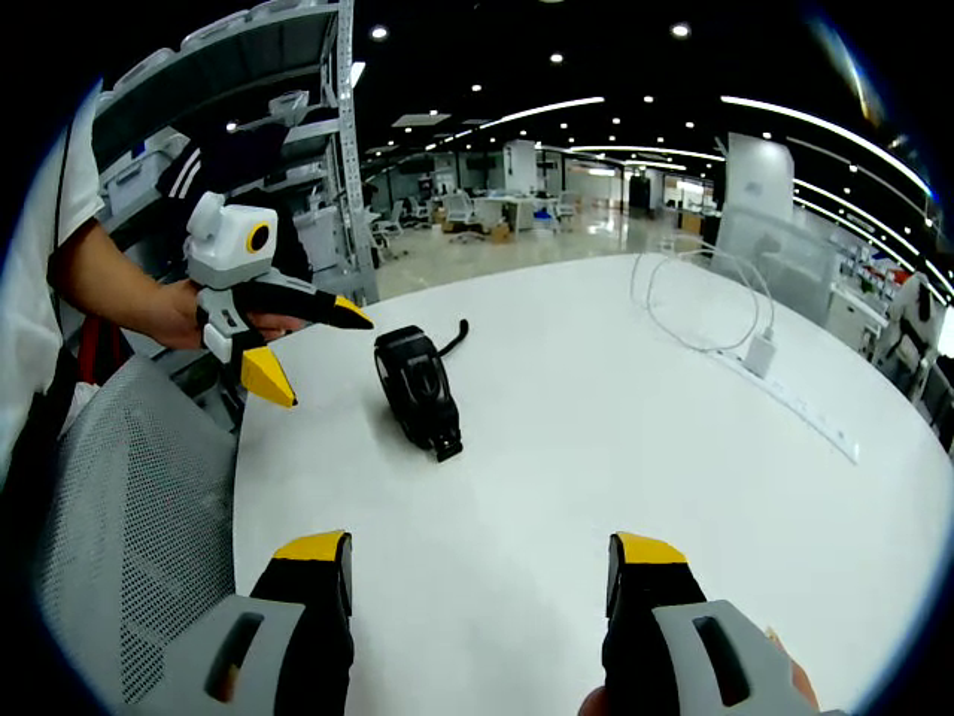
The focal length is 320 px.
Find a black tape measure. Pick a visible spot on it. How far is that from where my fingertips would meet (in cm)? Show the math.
Where the fingertips would meet: pixel (491, 523), depth ≈ 12.5 cm
Black tape measure: pixel (412, 373), depth ≈ 23.5 cm
Ahead = object depth - fingertip depth = 23.5 - 12.5 = 11.0 cm
Right of the fingertips ≈ -5.7 cm
Down from the fingertips ≈ -6.6 cm
Straight-line distance = √(ahead² + right² + down²) = √(11.0² + (-5.7)² + (-6.6)²) = 14.0 cm
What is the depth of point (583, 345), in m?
0.390
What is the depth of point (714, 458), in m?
0.223
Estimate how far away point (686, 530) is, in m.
0.175
